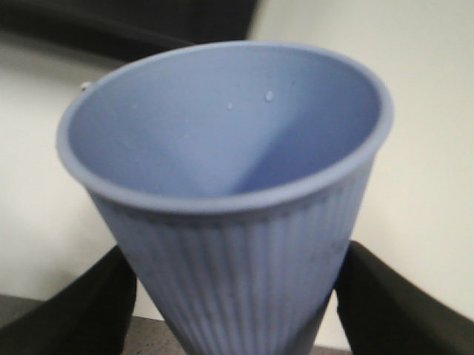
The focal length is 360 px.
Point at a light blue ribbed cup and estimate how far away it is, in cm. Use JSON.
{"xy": [221, 157], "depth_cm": 13.6}
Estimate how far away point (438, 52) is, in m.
0.301
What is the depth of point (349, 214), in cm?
7.6
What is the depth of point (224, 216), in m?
0.058
